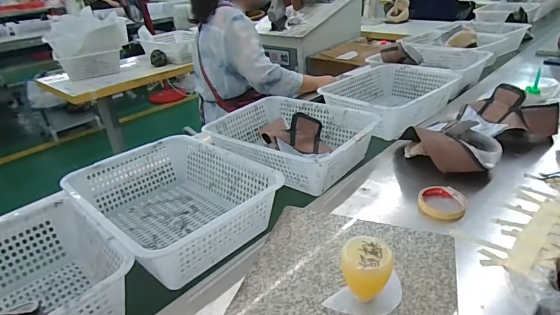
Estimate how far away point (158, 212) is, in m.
0.693
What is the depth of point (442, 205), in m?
0.710
